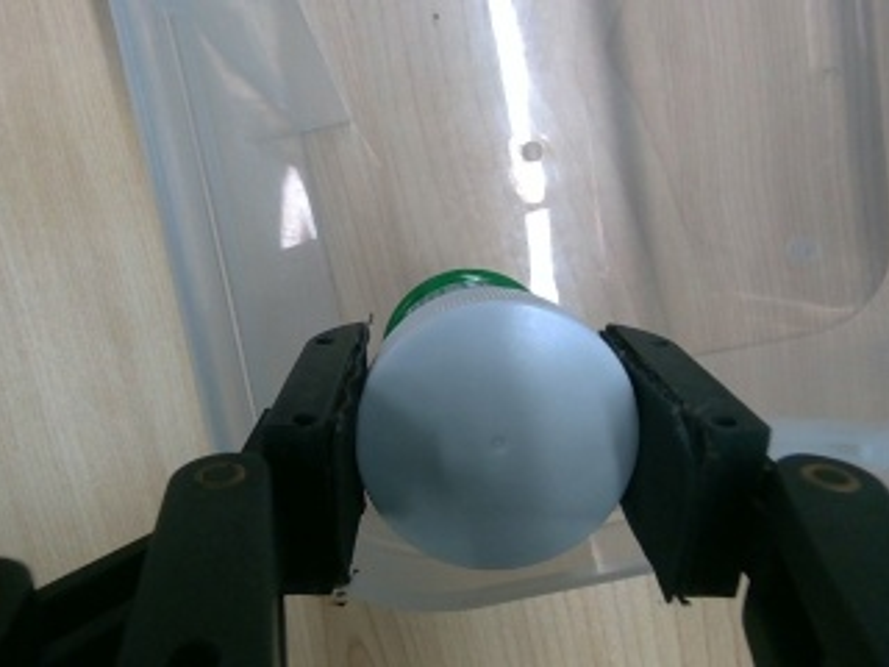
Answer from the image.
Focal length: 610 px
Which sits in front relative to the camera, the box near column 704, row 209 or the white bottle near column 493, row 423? The closer one is the white bottle.
